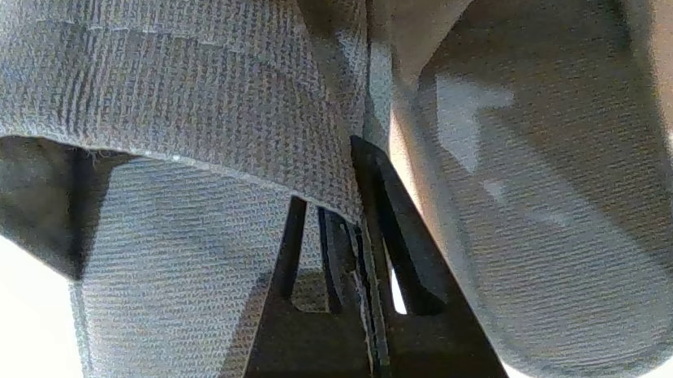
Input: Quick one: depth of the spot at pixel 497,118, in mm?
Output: approx. 186 millimeters
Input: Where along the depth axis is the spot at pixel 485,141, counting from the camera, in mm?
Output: approx. 187 millimeters
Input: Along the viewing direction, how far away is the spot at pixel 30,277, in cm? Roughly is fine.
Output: approx. 28 centimeters
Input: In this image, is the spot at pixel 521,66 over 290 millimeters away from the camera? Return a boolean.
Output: false
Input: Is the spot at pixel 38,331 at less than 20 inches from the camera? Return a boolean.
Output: true
